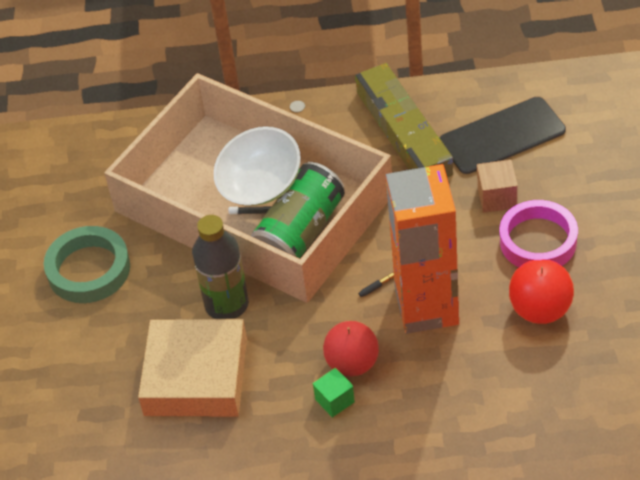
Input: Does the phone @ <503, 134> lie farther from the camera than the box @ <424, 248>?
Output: yes
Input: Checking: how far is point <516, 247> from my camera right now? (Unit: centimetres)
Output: approx. 204 cm
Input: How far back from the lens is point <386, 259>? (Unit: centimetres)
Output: approx. 208 cm
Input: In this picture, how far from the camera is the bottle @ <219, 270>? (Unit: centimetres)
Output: approx. 196 cm
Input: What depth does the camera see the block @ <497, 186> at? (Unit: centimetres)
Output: approx. 208 cm
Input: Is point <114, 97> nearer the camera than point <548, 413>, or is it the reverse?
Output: point <548, 413>
